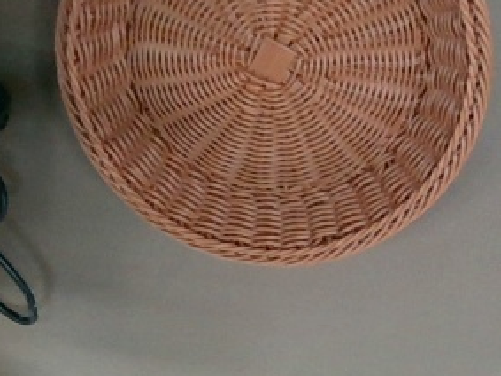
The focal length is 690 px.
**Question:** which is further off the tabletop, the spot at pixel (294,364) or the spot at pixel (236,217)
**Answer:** the spot at pixel (236,217)

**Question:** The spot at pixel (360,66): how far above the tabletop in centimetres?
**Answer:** 1.6 cm

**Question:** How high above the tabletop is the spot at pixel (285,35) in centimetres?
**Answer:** 1.9 cm

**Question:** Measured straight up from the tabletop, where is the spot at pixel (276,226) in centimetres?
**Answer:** 3.5 cm

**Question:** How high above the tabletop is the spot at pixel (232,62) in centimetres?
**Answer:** 1.8 cm

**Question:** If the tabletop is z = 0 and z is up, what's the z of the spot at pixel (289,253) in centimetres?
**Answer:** 5.4 cm

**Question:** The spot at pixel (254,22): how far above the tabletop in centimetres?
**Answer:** 1.8 cm

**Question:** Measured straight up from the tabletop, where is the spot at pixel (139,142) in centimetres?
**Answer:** 2.7 cm

